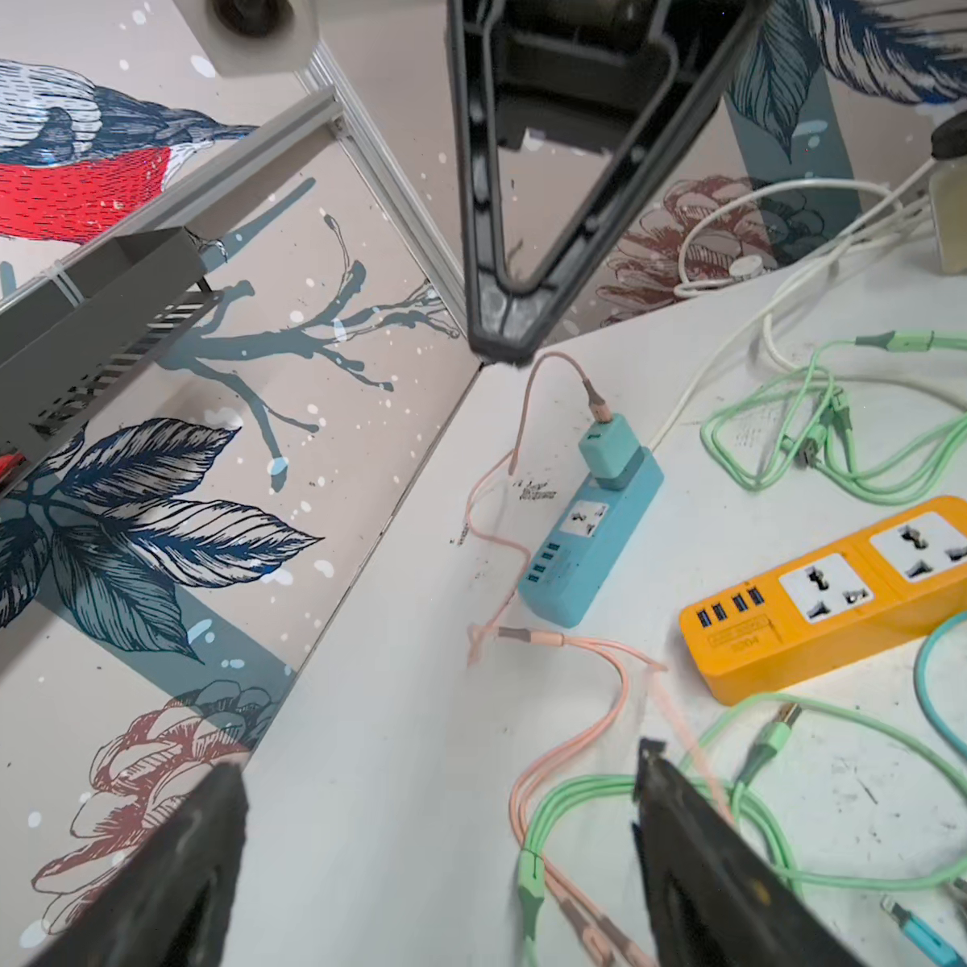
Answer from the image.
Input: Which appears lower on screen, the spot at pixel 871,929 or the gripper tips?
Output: the spot at pixel 871,929
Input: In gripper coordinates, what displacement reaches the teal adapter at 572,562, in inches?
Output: right 4.2, down 6.4, forward 11.3
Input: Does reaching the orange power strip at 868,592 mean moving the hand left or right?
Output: right
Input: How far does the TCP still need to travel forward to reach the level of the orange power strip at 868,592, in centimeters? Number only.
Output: 16.6
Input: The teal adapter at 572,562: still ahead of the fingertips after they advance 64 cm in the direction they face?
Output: no
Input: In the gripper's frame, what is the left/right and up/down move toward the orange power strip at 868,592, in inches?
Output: right 8.9, down 3.7
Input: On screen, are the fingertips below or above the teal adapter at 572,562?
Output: below
